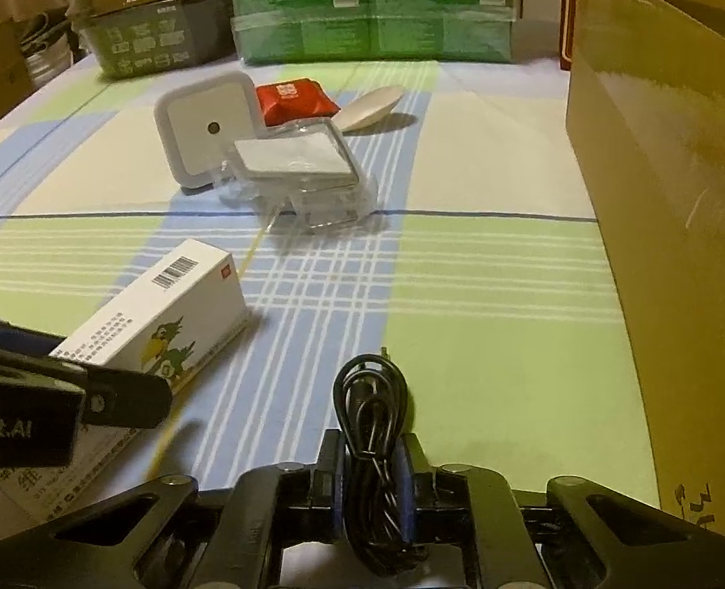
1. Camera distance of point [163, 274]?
Estimated at 7.7 inches.
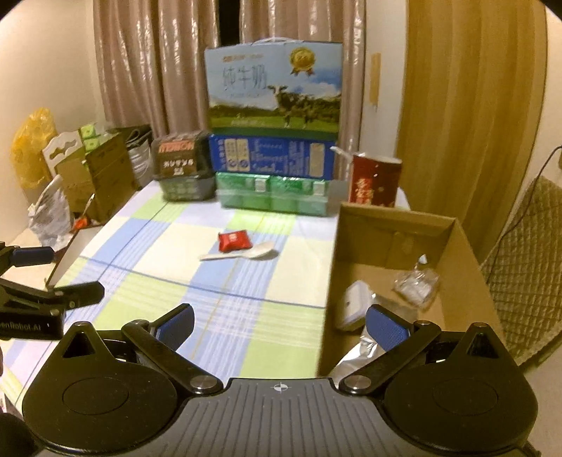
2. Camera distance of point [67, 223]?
Estimated at 38.7 inches.
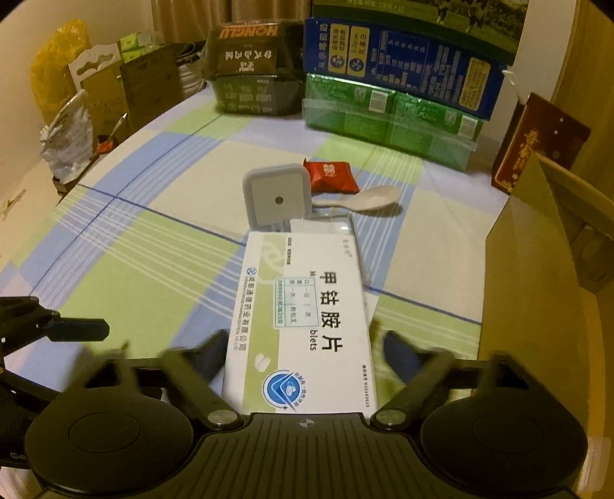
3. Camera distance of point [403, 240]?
Estimated at 11.5 inches.
